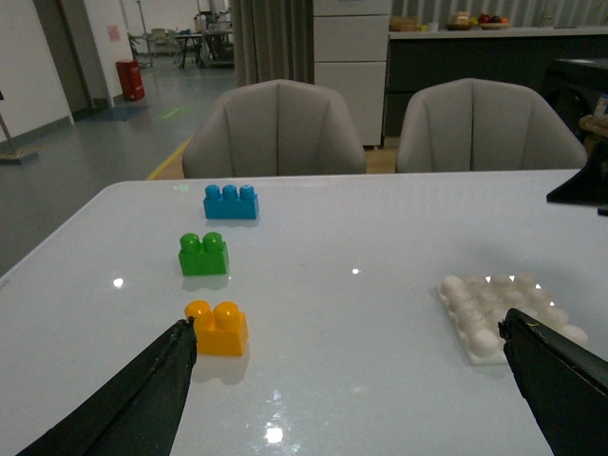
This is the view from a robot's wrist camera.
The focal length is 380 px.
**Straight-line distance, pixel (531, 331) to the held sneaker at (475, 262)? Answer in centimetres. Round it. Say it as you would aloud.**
Not found.

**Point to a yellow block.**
(217, 329)

